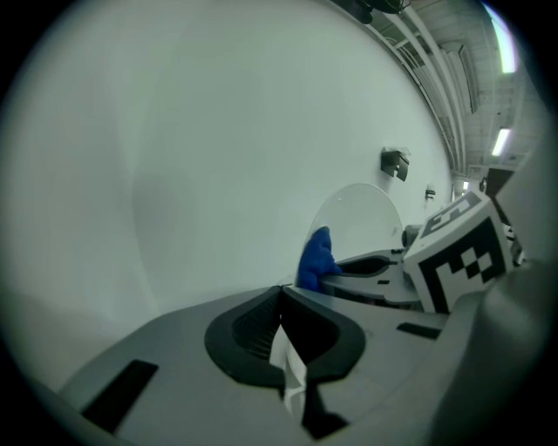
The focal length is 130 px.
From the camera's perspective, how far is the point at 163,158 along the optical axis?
284 mm

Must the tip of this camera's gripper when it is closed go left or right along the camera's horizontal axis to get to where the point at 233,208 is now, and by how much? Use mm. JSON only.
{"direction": "left", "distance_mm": 148}

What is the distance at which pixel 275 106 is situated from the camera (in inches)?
14.10

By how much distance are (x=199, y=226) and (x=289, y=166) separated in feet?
1.147

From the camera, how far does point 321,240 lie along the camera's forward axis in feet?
0.568

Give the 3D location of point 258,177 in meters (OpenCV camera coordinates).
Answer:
(-0.063, -0.143, 0.396)

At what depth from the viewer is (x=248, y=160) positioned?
1.228ft

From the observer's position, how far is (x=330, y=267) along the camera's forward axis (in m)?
0.160

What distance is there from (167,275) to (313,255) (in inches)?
19.01

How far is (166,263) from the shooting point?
0.346 m

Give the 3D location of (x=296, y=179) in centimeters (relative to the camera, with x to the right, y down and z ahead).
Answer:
(6.3, -15.0, 44.4)

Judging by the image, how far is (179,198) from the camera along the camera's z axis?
0.327 meters

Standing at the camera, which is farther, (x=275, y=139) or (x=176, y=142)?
(x=275, y=139)

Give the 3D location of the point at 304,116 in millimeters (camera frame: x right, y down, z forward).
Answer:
(95, -389, 399)

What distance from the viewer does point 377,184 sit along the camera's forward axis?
60.7 centimetres

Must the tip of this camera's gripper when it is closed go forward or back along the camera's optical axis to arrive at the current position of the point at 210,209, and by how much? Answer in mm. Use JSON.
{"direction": "forward", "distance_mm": 257}

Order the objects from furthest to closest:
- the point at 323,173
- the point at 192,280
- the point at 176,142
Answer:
the point at 323,173 > the point at 192,280 > the point at 176,142

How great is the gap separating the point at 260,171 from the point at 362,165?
0.494 m

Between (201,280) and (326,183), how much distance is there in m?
0.584

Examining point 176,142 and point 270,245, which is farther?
point 270,245

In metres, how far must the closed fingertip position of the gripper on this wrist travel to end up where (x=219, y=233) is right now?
0.342

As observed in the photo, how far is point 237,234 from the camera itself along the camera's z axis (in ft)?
1.355

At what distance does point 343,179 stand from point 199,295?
733 mm

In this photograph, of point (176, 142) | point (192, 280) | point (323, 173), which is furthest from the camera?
point (323, 173)

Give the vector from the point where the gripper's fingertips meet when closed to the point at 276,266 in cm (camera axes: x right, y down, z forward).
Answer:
(-1.5, 11.3, 37.9)

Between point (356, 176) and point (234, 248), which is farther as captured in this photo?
point (356, 176)

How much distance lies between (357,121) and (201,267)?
908 millimetres
